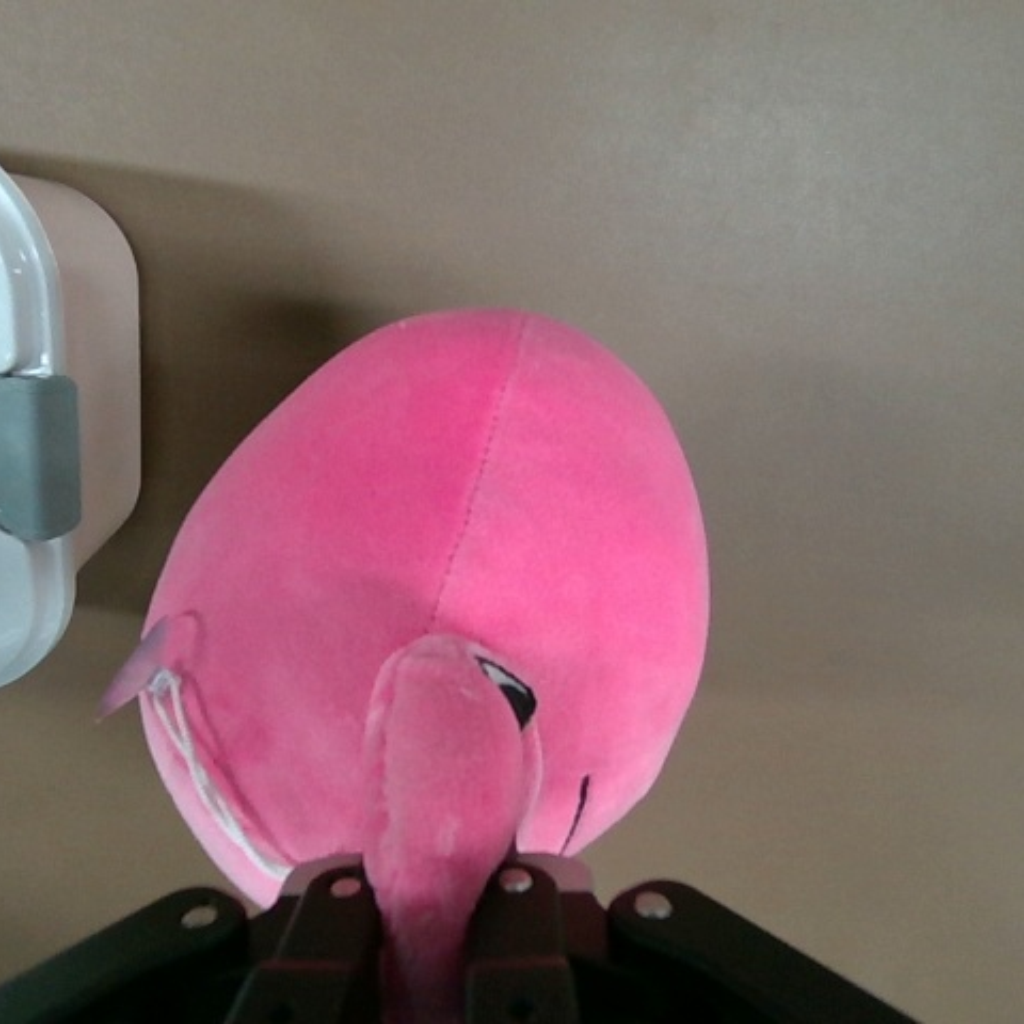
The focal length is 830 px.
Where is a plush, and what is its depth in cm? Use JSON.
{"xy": [417, 660], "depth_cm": 13.8}
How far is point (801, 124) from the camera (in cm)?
40.7
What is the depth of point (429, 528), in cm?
16.1
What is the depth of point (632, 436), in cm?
18.9
